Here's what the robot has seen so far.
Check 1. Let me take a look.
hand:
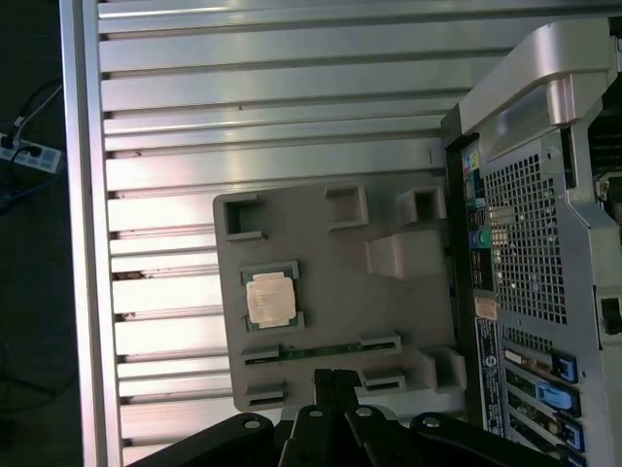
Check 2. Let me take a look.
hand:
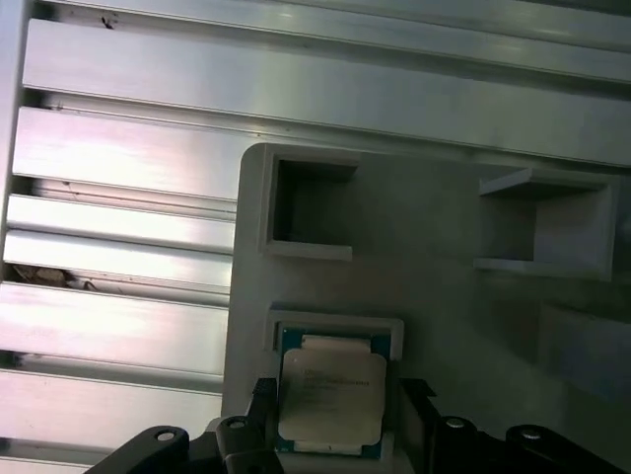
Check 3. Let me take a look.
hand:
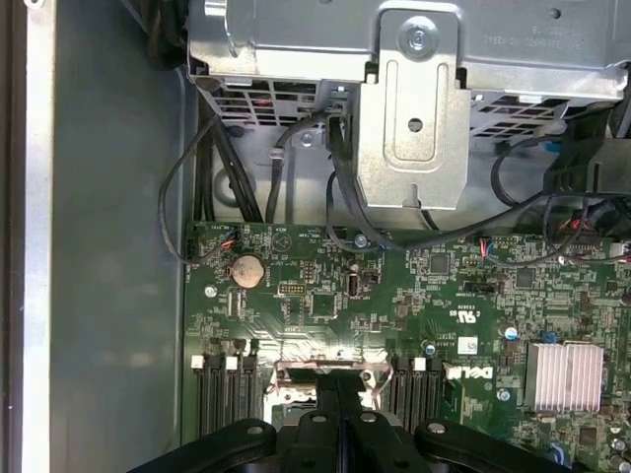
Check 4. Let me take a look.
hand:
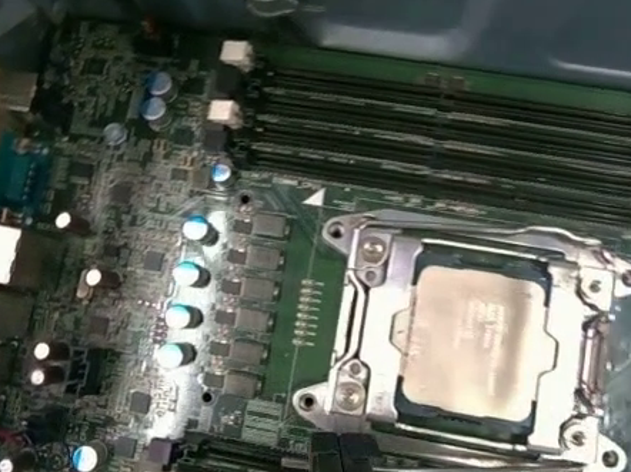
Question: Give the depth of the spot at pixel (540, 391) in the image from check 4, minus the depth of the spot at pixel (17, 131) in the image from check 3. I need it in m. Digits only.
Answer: 0.076

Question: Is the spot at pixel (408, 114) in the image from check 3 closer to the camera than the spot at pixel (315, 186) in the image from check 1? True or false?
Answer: True.

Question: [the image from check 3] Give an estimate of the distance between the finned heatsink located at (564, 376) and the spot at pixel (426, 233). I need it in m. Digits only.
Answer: 0.130

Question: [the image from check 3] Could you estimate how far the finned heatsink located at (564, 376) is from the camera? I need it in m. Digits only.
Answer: 0.252

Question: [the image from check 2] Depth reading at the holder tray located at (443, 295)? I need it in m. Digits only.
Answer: 0.174

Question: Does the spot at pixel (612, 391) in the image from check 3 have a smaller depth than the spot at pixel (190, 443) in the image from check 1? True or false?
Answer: False.

